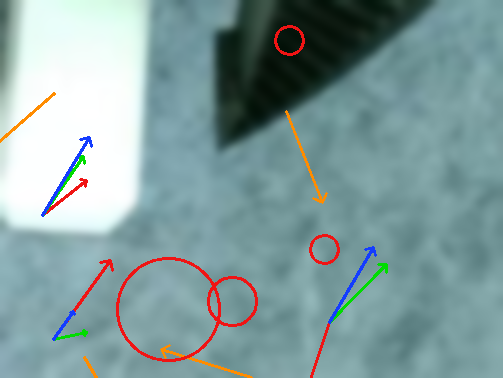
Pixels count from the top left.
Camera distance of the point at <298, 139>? It's 144mm away.
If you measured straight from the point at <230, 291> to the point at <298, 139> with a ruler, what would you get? They're about 32mm apart.
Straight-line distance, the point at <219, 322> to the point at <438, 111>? Around 60mm, point to point.
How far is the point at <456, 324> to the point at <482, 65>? My estimate is 52mm.
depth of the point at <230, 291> It's 138mm away.
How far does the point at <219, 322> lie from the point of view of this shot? 137mm or so.
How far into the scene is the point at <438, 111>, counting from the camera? Maybe 151mm.
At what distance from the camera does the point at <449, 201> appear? About 150mm from the camera.
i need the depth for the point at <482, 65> About 154mm.
